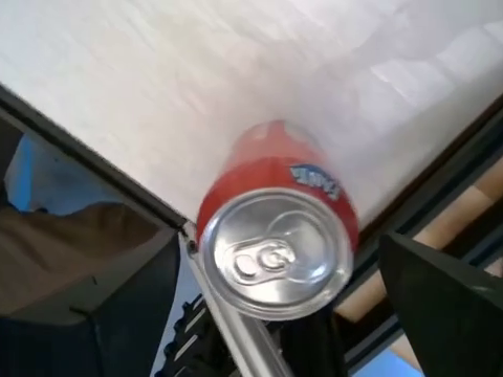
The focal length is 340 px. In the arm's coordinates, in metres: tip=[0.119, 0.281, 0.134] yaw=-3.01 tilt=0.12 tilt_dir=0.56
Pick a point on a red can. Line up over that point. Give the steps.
Red can: at (275, 236)
Spot straight below the gripper: (290, 221)
Error right in the image ≈ -0.006 m
Error up in the image ≈ -0.006 m
Image right, in the arm's axes = (cos(yaw), sin(yaw)) = (cos(-3.01), sin(-3.01)) = (-0.991, -0.131)
Image up, in the arm's axes = (-sin(yaw), cos(yaw)) = (0.131, -0.991)
Move = error right × image right + error up × image up = -0.006 × (-0.991, -0.131) + (-0.006) × (0.131, -0.991) = (0.005, 0.007) m
Target = tip + move = (0.119, 0.281) + (0.005, 0.007) = (0.124, 0.288) m
Length of the move = √(0.005² + 0.007²) = 0.009 m
Lined up before the move (within 0.02 m)? 0.009 < 0.02, so yes
